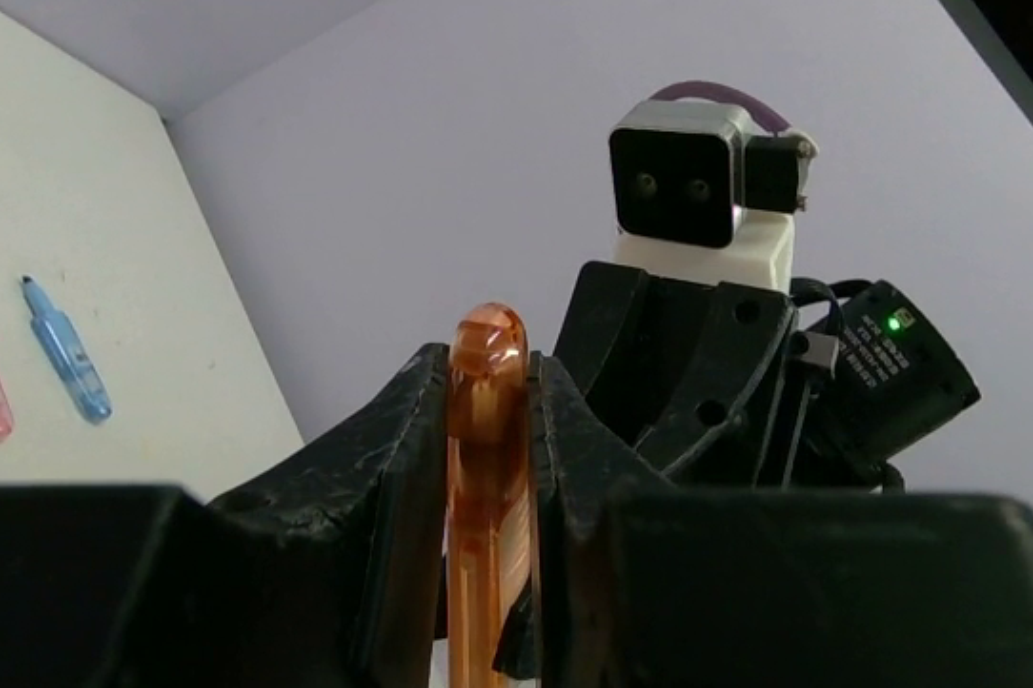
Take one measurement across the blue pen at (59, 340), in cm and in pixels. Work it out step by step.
Physical span ≈ 11.4 cm
Edges: (26, 277), (101, 421)
Apparent span = √((101 − 26)² + (421 − 277)²) = 162 px
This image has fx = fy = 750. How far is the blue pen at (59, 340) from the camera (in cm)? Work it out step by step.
Distance from the camera = focal length × physical span ÷ apparent span = 750 × 11.4 ÷ 162 = 52.8 cm
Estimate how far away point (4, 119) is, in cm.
59.7
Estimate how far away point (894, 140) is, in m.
0.798
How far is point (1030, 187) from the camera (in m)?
0.764
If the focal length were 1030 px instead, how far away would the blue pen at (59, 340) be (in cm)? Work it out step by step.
Distance from the camera = focal length × physical span ÷ apparent span = 1030 × 11.4 ÷ 162 = 72.5 cm
